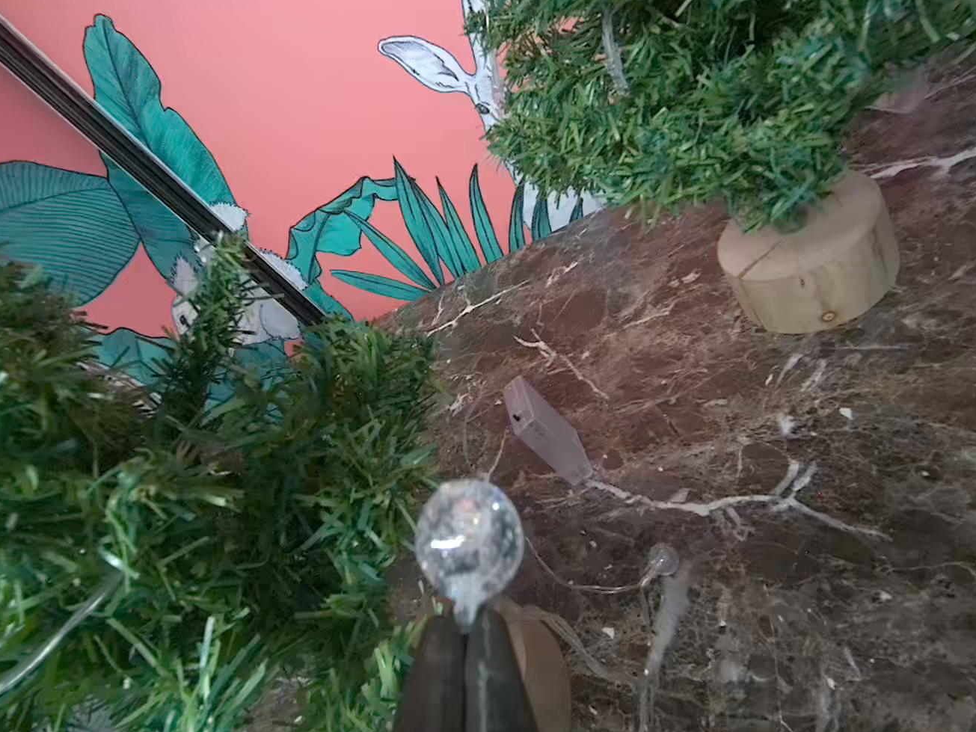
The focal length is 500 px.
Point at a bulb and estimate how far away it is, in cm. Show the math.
Pixel: (471, 508)
Opposite edges: (431, 583), (507, 497)
Apparent size = sqrt((507 - 431)^2 + (583 - 497)^2) = 115 px
True size: about 1.9 cm
Distance from the camera = focal length * true size / apparent size = 500 * 1.9 / 115 = 8.3 cm
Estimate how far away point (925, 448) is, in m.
0.253
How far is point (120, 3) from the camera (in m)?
0.645
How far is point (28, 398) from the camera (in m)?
0.129
